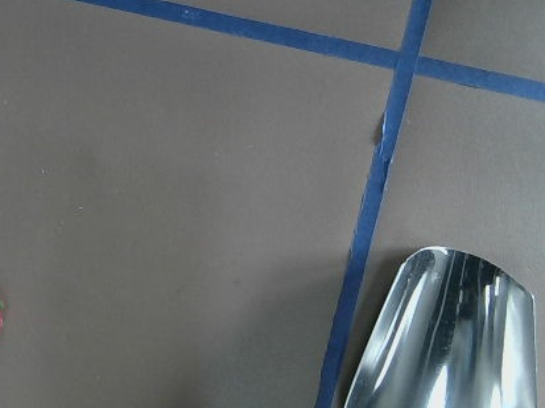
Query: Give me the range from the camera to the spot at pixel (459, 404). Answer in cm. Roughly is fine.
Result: Estimated at 32 centimetres.
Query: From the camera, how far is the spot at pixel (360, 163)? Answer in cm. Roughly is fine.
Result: Around 34 centimetres.
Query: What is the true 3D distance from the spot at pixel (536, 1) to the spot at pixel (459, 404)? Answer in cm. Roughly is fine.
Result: 21 centimetres
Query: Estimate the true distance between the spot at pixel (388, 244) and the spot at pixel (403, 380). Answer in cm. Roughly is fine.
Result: Roughly 7 centimetres.
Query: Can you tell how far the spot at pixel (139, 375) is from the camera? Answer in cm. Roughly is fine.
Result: The spot at pixel (139, 375) sits about 34 centimetres away.
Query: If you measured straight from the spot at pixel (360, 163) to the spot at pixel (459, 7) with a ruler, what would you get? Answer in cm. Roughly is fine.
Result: My estimate is 10 centimetres.
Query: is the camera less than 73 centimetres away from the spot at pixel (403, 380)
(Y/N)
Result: Y
